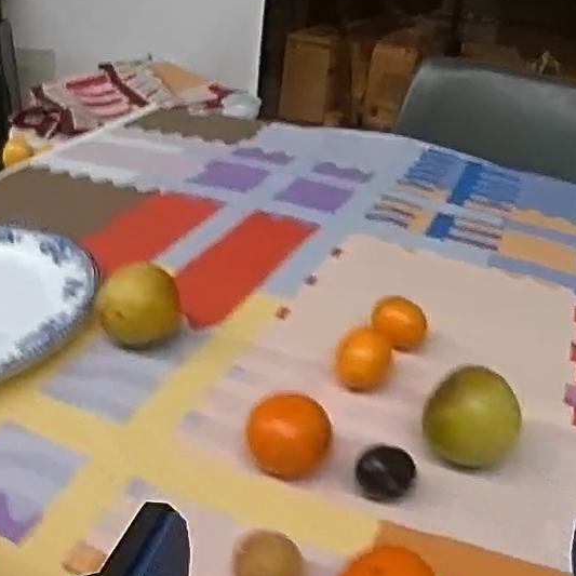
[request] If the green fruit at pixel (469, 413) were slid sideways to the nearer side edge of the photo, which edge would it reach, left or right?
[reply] right
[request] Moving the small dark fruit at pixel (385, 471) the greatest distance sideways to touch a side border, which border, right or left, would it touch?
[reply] left
